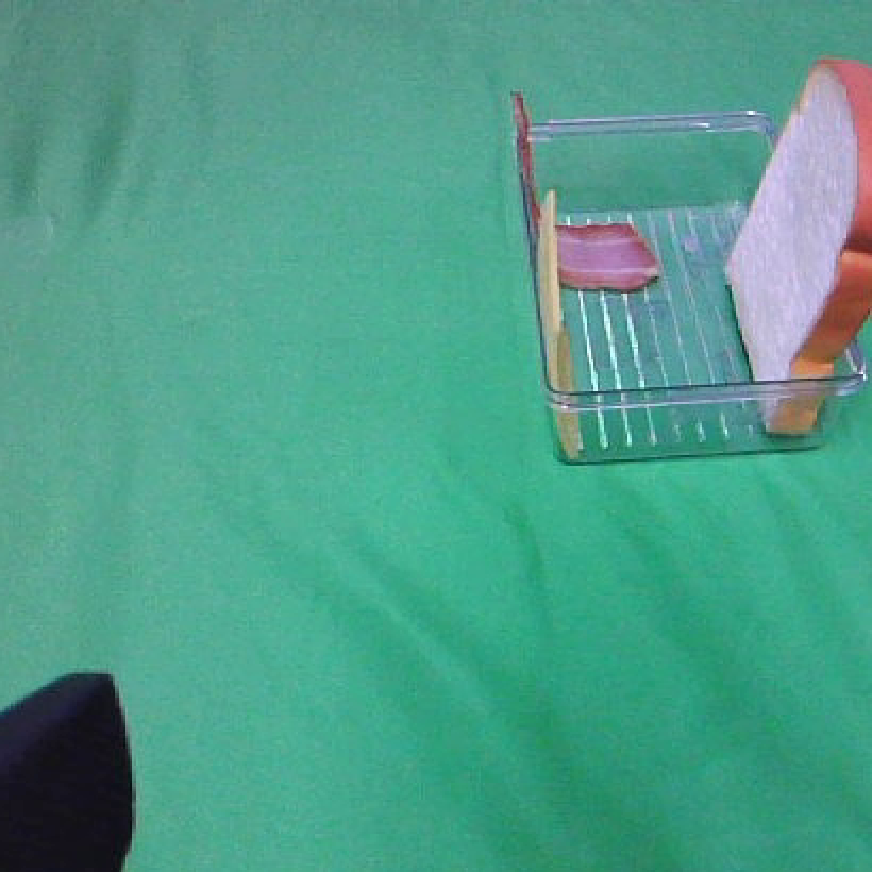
sideways move needed to align with the bread slice located at (819, 228) in centimeters?
11.2 to the right
In the approach direction, what's the distance between the fingertips and the bread slice located at (819, 228) in centimeters? Number only.
32.0
